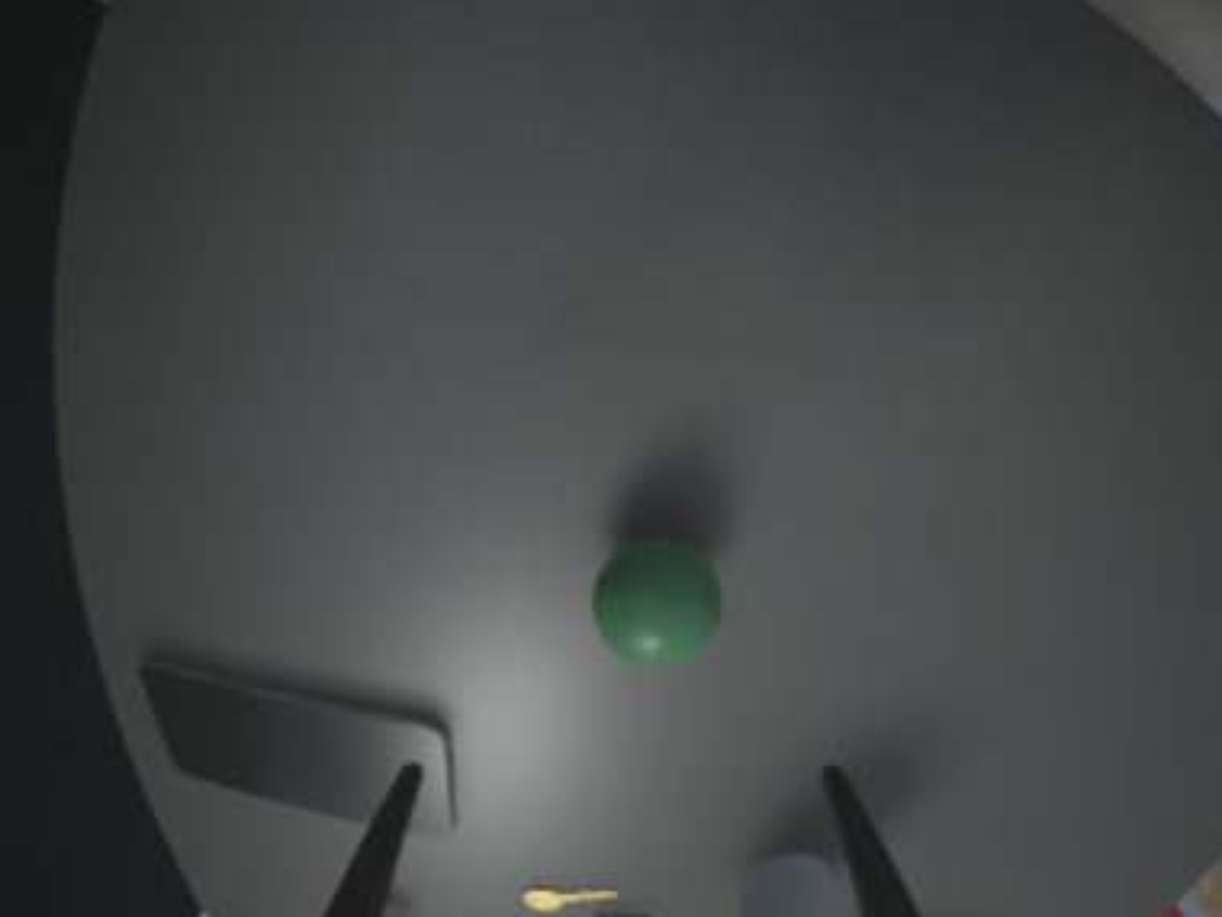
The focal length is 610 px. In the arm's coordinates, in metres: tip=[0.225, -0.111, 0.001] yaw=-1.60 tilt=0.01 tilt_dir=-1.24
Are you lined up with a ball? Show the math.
Ball: pixel (657, 603)
Where the gripper would land: (620, 646)
Gap right in the image ≈ 0.011 m
Gap up in the image ≈ 0.015 m
Image right, in the arm's axes = (cos(yaw), sin(yaw)) = (cos(-1.60), sin(-1.60)) = (-0.029, -1.000)
Image up, in the arm's axes = (-sin(yaw), cos(yaw)) = (1.000, -0.029)
Move = gap right · image right + gap up · image up = 0.011 · (-0.029, -1.000) + 0.015 · (1.000, -0.029) = (0.015, -0.011) m
Target = tip + move = (0.225, -0.111) + (0.015, -0.011) = (0.240, -0.122) m
Distance to move = √(0.015² + (-0.011)²) = 0.019 m
Lined up (within 0.02 m)? 0.019 < 0.02, so yes
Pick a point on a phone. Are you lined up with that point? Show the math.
Phone: pixel (300, 744)
Where the gripper would land: (620, 646)
Gap right in the image ≈ -0.138 m
Gap up in the image ≈ -0.078 m
Image right, in the arm's axes = (cos(yaw), sin(yaw)) = (cos(-1.60), sin(-1.60)) = (-0.029, -1.000)
Image up, in the arm's axes = (-sin(yaw), cos(yaw)) = (1.000, -0.029)
Move = gap right · image right + gap up · image up = -0.138 · (-0.029, -1.000) + (-0.078) · (1.000, -0.029) = (-0.074, 0.140) m
Target = tip + move = (0.225, -0.111) + (-0.074, 0.140) = (0.151, 0.029) m
Distance to move = √((-0.074)² + 0.140²) = 0.158 m
Lined up (within 0.02 m)? 0.158 ≥ 0.02, so no
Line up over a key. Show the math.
Key: pixel (557, 899)
Where the gripper would land: (620, 646)
Gap right in the image ≈ -0.032 m
Gap up in the image ≈ -0.190 m
Image right, in the arm's axes = (cos(yaw), sin(yaw)) = (cos(-1.60), sin(-1.60)) = (-0.029, -1.000)
Image up, in the arm's axes = (-sin(yaw), cos(yaw)) = (1.000, -0.029)
Move = gap right · image right + gap up · image up = -0.032 · (-0.029, -1.000) + (-0.190) · (1.000, -0.029) = (-0.189, 0.038) m
Target = tip + move = (0.225, -0.111) + (-0.189, 0.038) = (0.036, -0.073) m
Distance to move = √((-0.189)² + 0.038²) = 0.193 m
Lined up already (within 0.02 m)? 0.193 ≥ 0.02, so no
